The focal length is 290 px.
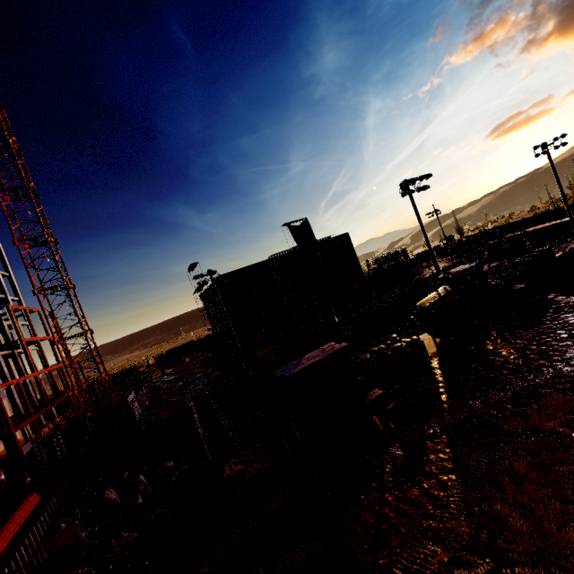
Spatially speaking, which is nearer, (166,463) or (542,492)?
(542,492)

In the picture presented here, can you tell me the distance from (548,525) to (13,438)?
114 ft

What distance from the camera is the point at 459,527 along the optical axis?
7.23 metres

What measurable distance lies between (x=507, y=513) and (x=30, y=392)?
4946 cm

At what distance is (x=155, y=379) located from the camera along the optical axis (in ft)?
156

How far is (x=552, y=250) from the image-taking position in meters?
27.0

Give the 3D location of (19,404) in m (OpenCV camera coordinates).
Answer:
(-31.39, 13.73, 33.66)

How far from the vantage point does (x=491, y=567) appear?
244 inches

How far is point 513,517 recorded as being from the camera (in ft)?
22.4

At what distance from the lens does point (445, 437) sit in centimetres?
1046

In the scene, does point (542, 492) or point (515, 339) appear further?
point (515, 339)

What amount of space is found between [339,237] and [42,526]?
153 feet

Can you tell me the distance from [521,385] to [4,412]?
118ft

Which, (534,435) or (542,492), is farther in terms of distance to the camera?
(534,435)

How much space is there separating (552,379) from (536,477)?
5.57 m

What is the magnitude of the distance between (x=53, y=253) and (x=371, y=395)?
3097cm

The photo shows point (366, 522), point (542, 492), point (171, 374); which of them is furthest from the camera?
point (171, 374)

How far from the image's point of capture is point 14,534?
14.7 m

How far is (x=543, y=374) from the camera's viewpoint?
1181 cm

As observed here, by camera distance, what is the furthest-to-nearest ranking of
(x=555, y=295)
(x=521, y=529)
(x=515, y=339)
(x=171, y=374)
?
(x=171, y=374) > (x=555, y=295) > (x=515, y=339) > (x=521, y=529)

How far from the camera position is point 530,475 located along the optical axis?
7.79 m

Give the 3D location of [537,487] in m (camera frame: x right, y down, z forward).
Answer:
(6.54, 5.23, 7.49)

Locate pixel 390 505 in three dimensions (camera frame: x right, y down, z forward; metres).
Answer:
(3.10, 6.53, 8.58)
